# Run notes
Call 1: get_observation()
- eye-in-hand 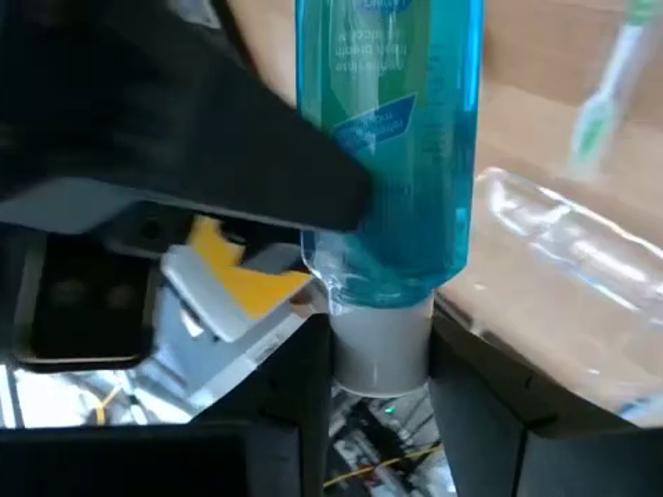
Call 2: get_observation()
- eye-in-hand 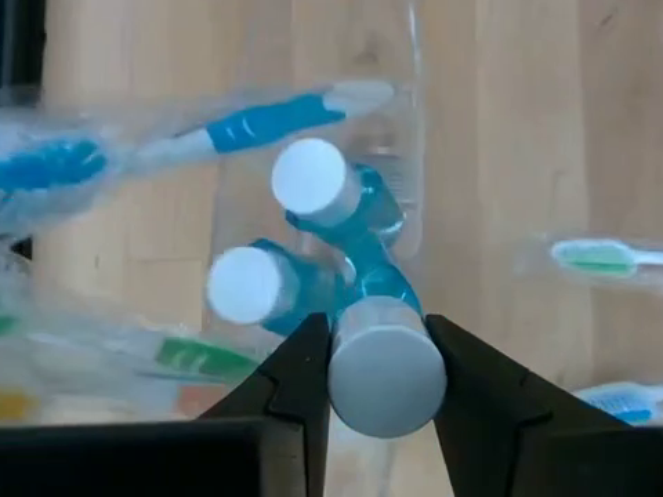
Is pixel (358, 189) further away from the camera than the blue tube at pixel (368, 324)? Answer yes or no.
Yes.
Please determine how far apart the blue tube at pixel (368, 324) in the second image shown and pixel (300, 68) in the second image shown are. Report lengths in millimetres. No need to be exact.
186mm.
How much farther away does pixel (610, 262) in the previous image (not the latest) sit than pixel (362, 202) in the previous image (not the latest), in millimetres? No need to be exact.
183mm.
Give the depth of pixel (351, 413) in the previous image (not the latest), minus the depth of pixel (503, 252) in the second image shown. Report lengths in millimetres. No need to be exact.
2390mm.
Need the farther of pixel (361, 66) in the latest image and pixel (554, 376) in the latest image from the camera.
Pixel (361, 66) in the latest image.
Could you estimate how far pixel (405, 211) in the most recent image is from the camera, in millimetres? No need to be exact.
214mm.
